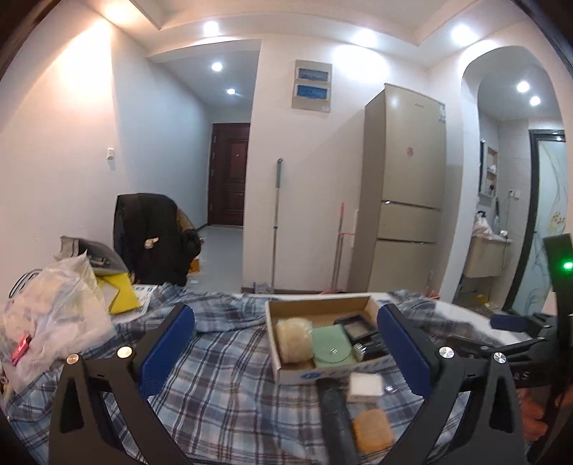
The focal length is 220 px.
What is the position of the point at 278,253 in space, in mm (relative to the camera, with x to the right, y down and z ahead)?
(-64, 101, 1862)

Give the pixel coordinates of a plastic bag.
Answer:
(54,311)

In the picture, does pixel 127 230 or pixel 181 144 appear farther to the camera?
pixel 181 144

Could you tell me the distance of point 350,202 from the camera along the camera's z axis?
5.769 feet

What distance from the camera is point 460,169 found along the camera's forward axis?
1.303m

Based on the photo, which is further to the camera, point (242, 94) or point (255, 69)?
point (242, 94)

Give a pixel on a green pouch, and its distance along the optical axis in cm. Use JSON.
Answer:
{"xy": [331, 345], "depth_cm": 34.1}

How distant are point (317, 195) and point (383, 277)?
0.824 metres

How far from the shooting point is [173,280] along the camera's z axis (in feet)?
4.674

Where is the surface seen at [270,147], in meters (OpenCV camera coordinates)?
(-0.125, -0.754, 1.658)

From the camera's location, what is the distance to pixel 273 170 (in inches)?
67.05

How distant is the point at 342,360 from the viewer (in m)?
0.316

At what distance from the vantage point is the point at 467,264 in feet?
5.006

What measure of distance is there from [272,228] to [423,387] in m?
1.770

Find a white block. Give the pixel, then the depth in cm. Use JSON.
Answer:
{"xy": [365, 386], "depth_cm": 24.6}

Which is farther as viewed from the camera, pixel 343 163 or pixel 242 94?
pixel 242 94

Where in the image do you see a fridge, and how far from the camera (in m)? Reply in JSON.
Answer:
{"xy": [408, 193], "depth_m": 1.263}

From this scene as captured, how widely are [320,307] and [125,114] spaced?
2.319 metres

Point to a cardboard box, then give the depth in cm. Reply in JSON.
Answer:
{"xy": [272, 349], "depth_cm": 29.7}

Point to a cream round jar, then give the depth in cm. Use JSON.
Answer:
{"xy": [294, 338], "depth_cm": 29.4}

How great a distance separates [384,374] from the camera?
29.0cm

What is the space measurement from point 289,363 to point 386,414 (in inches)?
6.67

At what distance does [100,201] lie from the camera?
53.11 inches
